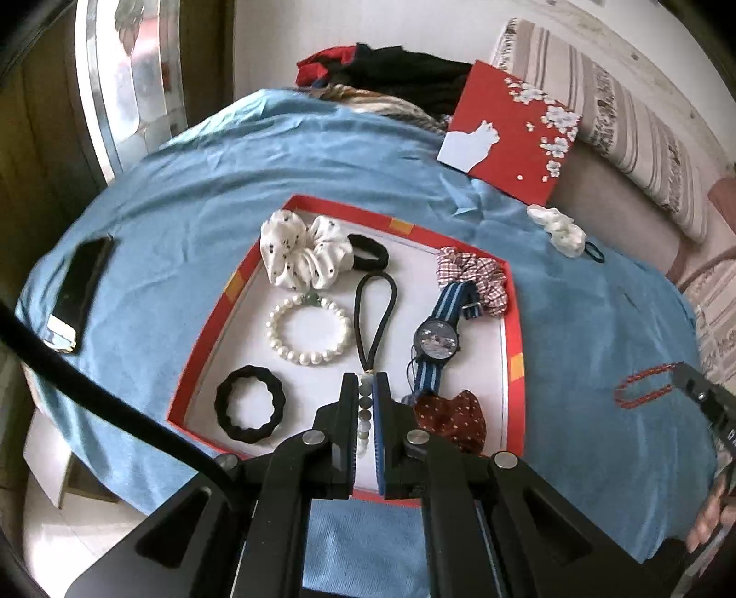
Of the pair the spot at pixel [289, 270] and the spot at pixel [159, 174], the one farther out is the spot at pixel [159, 174].
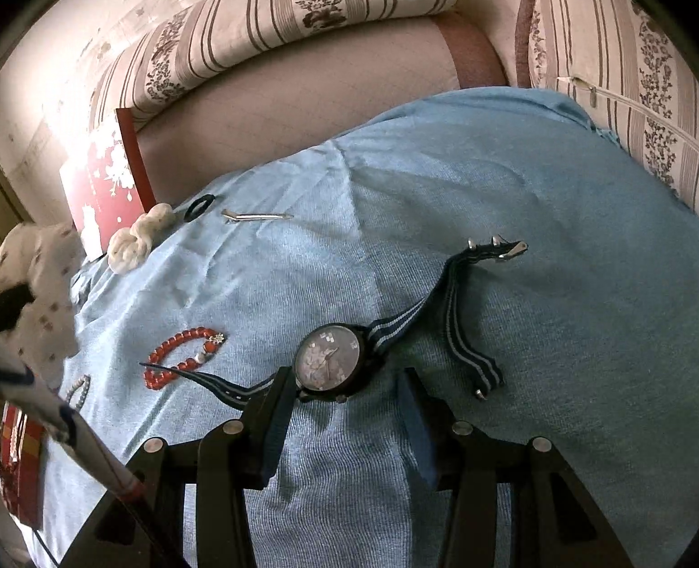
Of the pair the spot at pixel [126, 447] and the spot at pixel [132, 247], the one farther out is the spot at pixel [132, 247].
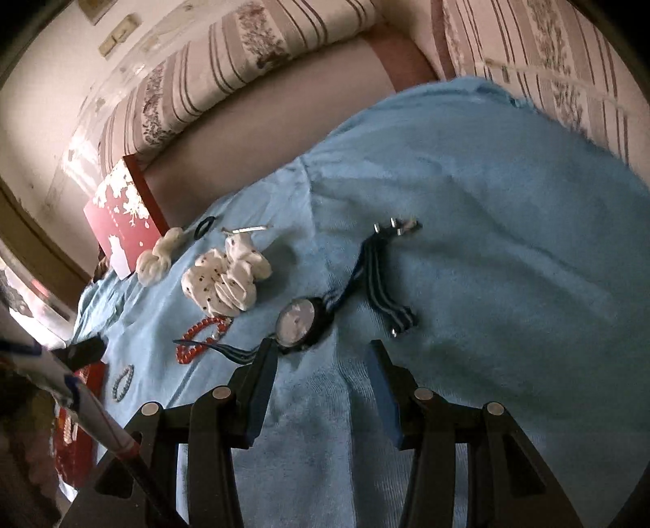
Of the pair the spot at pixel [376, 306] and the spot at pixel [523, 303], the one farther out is the spot at pixel [376, 306].
